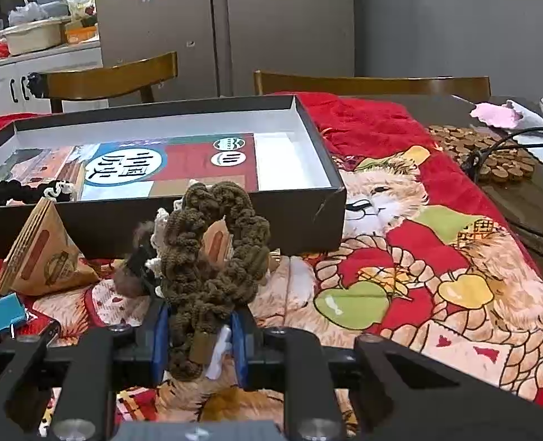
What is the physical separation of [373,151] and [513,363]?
25.7cm

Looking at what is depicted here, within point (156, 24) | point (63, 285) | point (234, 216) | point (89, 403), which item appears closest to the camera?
point (89, 403)

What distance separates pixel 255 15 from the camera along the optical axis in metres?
1.337

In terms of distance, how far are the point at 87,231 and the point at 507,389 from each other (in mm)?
241

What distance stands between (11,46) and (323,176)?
6.323 ft

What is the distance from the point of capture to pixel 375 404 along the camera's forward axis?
0.074 m

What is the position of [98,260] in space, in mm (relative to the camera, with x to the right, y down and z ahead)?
(-106, 26, 243)

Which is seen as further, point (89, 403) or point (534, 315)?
point (534, 315)

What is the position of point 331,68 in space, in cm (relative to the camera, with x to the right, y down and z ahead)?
(23.6, -56.0, 148.0)

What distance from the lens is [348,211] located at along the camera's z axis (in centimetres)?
29.6

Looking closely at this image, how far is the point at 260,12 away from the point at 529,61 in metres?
0.930

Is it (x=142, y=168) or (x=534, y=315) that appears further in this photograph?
(x=142, y=168)

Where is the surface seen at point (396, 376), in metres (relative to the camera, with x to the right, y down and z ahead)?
(0.025, 0.030, 0.074)

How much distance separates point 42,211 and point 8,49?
76.58 inches

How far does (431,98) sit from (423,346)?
0.586 m

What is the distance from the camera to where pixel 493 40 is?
2.780 feet

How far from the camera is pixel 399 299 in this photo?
0.214 metres

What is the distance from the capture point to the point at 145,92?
1.139 meters

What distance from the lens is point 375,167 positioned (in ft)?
1.159

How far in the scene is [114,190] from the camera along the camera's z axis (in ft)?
1.048

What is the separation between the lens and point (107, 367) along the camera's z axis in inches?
2.92

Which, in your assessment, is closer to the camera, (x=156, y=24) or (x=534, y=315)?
(x=534, y=315)

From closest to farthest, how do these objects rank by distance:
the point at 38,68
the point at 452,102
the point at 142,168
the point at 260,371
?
the point at 260,371 < the point at 142,168 < the point at 452,102 < the point at 38,68
